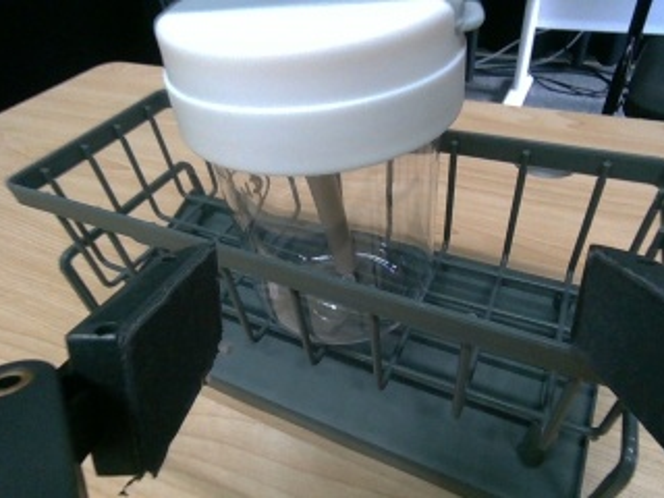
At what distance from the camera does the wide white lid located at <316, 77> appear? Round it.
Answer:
9 centimetres
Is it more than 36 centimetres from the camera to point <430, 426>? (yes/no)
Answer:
No
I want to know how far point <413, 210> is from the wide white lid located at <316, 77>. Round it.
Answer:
5 centimetres
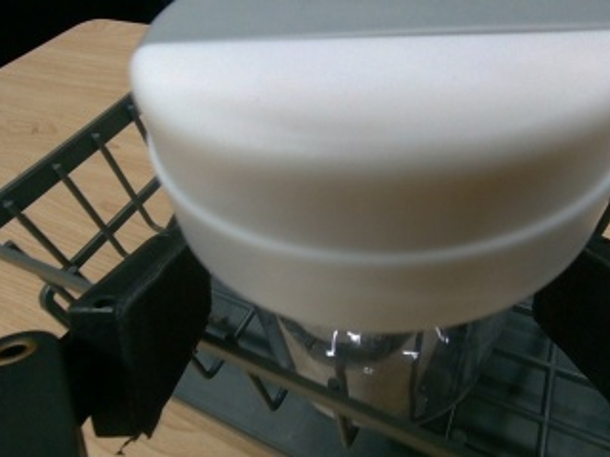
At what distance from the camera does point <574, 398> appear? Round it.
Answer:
16 centimetres
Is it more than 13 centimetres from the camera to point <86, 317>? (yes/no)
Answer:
No
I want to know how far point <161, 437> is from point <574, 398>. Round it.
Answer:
17 centimetres
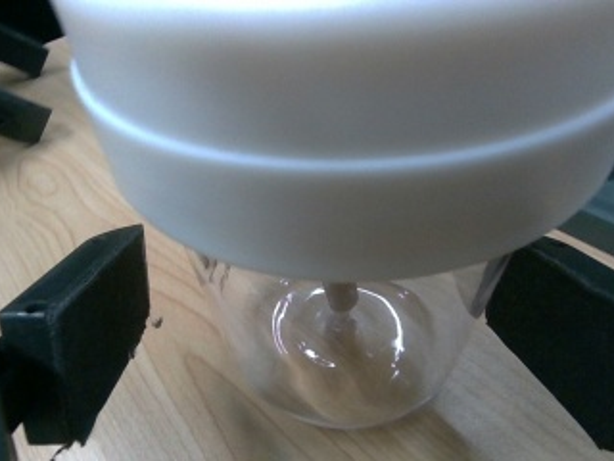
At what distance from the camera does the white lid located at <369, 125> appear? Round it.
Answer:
4 centimetres
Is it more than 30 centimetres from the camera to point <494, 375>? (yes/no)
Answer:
No
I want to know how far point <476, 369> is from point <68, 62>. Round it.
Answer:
33 centimetres
